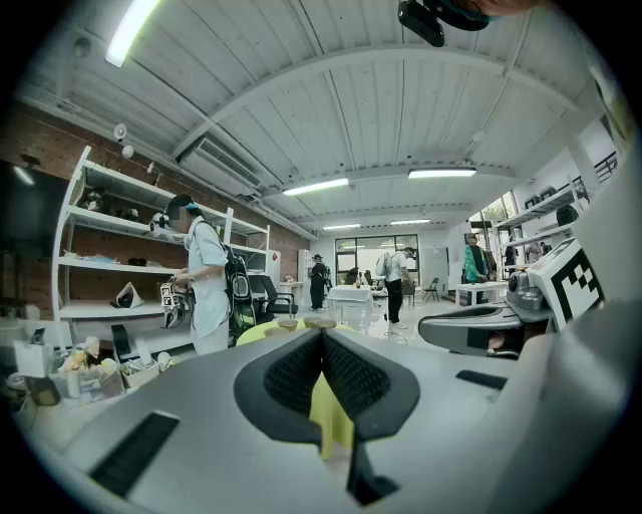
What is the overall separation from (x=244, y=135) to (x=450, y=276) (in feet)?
23.526

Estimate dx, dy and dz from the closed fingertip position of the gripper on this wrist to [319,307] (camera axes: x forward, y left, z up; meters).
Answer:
(4.005, 0.005, -1.508)

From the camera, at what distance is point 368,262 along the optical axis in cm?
538.8

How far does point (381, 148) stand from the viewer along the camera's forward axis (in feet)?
6.658

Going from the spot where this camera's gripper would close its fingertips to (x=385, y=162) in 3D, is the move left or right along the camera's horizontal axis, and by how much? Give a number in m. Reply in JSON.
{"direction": "right", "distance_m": 1.171}

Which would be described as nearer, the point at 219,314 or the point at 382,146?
the point at 219,314

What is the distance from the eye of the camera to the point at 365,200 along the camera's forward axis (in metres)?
3.899

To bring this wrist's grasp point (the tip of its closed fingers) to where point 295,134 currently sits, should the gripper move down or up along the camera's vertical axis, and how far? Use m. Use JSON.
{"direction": "up", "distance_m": 1.726}

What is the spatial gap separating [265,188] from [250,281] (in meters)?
2.137

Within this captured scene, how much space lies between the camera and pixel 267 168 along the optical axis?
2.529 meters

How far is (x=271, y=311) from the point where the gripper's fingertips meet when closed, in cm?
246.4

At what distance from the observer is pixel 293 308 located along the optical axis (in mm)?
2429

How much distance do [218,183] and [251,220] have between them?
4.158ft

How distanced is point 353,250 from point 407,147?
12.790 ft

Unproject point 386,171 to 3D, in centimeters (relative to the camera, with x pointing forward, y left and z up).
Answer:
(243.3, -122.0, 147.0)

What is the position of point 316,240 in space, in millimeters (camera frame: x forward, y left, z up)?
(5621, 108, 439)

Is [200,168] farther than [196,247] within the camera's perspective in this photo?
Yes

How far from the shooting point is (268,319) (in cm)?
179.4

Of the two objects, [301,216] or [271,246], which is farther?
[301,216]

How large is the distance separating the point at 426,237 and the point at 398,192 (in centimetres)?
296.1

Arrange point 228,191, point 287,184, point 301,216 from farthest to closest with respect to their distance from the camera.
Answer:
1. point 301,216
2. point 287,184
3. point 228,191

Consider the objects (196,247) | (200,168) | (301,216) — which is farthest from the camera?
(301,216)

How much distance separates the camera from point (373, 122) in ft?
5.182

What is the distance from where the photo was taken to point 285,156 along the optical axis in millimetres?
2283

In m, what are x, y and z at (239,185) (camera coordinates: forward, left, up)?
(2.450, 1.456, 1.219)

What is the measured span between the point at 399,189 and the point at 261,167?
9.904 feet

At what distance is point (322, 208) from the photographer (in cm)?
446.4
